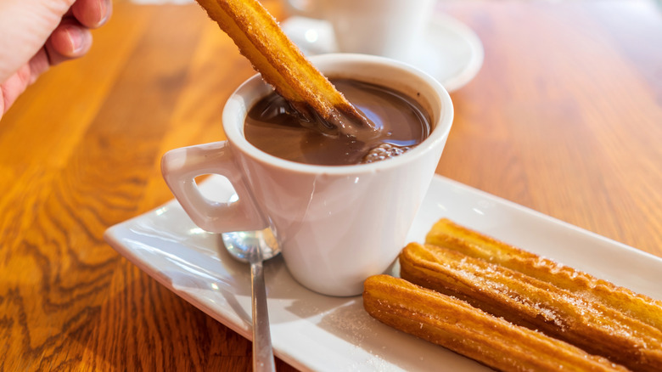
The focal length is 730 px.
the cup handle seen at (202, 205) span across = 2.6 cm
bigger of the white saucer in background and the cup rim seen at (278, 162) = the white saucer in background
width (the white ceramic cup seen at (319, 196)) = 8.6 cm
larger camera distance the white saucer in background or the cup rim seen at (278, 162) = the white saucer in background
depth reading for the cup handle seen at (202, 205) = 28.4 cm
